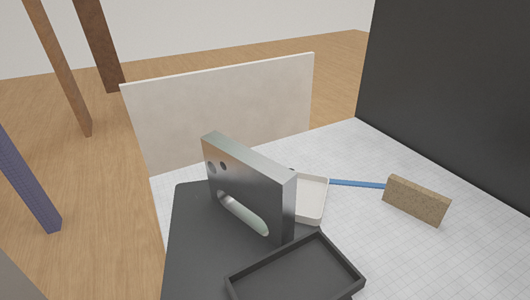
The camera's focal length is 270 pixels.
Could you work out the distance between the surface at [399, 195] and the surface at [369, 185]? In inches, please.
3.1 inches.

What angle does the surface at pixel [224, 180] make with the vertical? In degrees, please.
0°.

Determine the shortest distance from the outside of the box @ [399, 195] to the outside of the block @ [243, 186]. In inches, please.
8.9 inches.

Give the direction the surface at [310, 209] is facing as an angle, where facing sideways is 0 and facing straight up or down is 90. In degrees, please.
90°.

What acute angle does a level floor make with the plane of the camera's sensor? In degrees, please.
56°.

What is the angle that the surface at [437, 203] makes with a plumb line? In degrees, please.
1°.

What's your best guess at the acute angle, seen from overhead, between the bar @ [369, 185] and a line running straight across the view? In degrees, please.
10°.

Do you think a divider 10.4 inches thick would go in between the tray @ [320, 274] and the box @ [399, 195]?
No.

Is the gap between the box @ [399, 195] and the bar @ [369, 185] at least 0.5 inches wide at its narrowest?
Yes.

